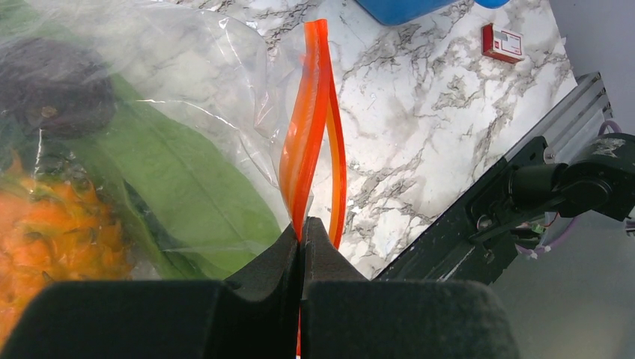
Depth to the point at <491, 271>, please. Approximately 427 mm
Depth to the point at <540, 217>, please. Approximately 427 mm
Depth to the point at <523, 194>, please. Approximately 413 mm
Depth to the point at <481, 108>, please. Approximately 431 mm
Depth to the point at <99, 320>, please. Approximately 31 mm
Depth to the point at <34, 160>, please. Approximately 190 mm
